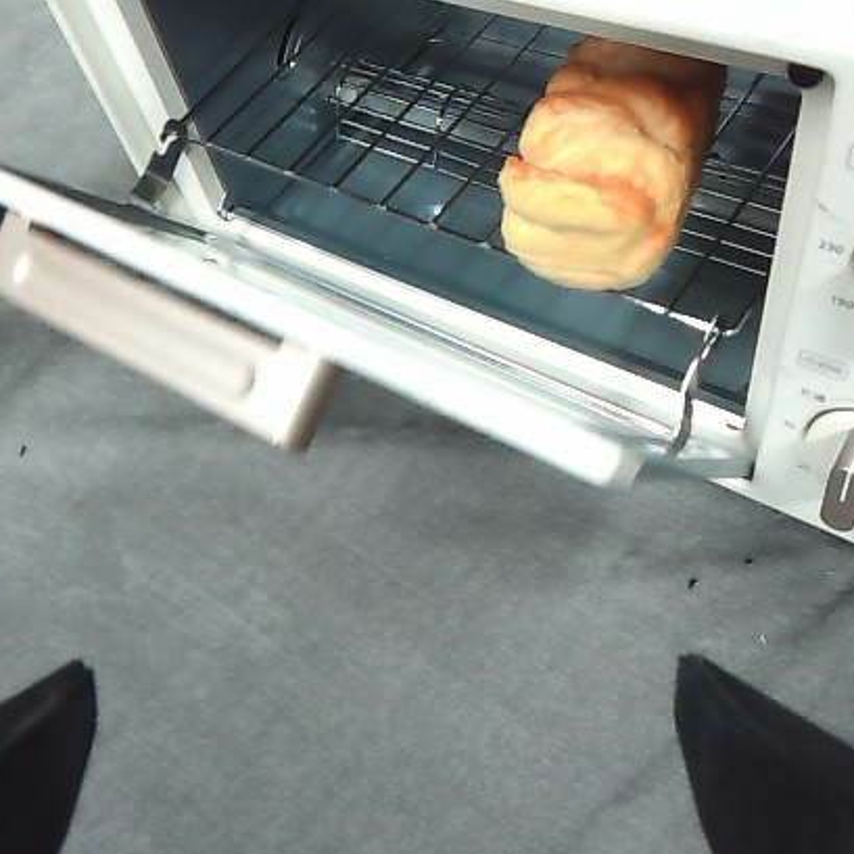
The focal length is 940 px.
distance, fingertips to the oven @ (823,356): 0.194 meters
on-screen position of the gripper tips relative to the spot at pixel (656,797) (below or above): above
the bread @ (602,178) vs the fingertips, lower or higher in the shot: higher
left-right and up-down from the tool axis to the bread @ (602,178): 0.066 meters right, then 0.049 meters up
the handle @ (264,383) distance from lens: 0.248 meters
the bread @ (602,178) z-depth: 0.290 meters
